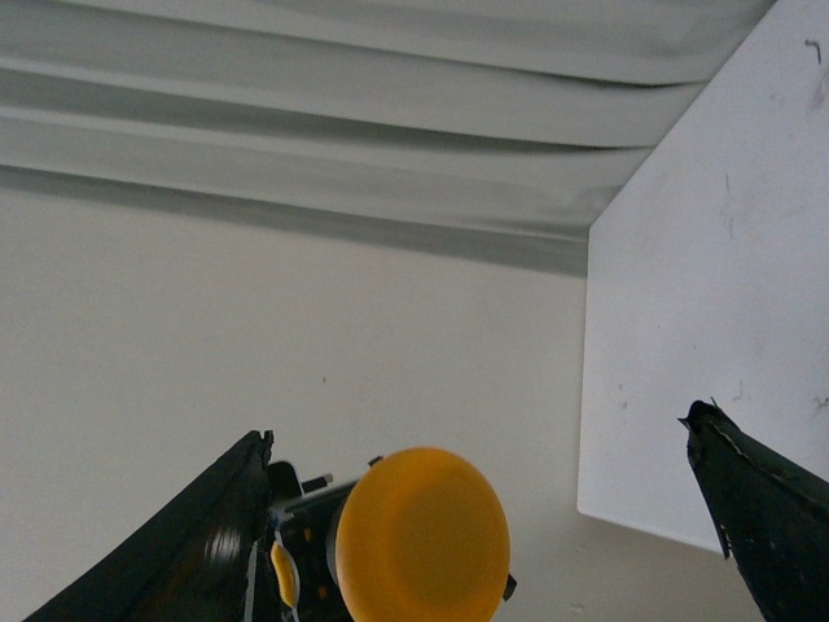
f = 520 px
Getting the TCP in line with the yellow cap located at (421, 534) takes 0.7 centimeters to the left and 1.5 centimeters down.
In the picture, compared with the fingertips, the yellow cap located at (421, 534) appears lower.
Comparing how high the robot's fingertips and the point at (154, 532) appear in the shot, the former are higher.
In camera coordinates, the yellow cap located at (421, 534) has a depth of 9.7 centimeters.
